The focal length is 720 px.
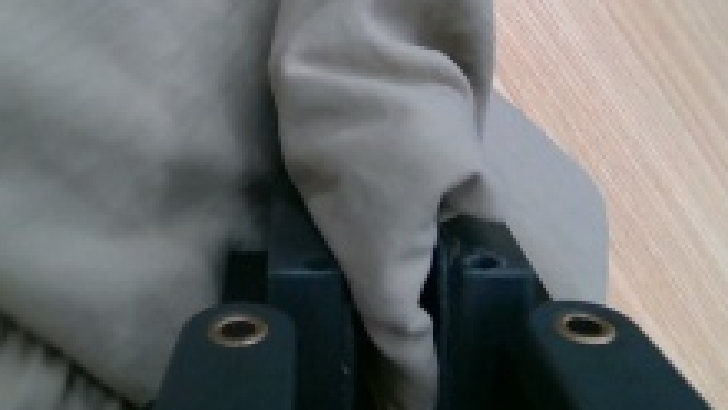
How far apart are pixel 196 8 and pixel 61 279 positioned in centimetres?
4.7

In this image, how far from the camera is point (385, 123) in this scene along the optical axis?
0.084 m

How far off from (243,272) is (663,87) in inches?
7.75

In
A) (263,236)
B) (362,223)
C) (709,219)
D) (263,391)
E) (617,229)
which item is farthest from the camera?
(709,219)

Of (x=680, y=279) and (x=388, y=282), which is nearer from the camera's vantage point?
(x=388, y=282)

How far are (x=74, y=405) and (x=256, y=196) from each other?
3.8 centimetres

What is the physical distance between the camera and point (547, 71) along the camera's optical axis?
204 millimetres

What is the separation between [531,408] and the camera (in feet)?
0.244

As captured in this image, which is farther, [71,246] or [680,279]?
[680,279]

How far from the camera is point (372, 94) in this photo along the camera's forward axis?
3.33 inches

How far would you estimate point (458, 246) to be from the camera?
0.268 ft

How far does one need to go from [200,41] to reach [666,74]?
190 millimetres

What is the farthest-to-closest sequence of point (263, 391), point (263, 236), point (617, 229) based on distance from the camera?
1. point (617, 229)
2. point (263, 236)
3. point (263, 391)

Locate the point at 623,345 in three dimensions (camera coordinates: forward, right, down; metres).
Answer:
(0.069, 0.024, 0.013)

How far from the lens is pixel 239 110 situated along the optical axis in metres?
0.109

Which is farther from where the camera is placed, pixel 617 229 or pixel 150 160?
pixel 617 229

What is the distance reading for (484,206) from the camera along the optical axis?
9.2 centimetres

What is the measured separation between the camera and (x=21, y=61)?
88 mm

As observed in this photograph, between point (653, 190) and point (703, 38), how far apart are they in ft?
0.321

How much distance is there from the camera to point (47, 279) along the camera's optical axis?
8.6 centimetres

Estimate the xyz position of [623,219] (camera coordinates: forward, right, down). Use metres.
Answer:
(0.198, 0.069, 0.004)

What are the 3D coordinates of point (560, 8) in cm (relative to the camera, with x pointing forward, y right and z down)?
(22.2, 6.0, -6.1)

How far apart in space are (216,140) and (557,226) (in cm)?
10.0
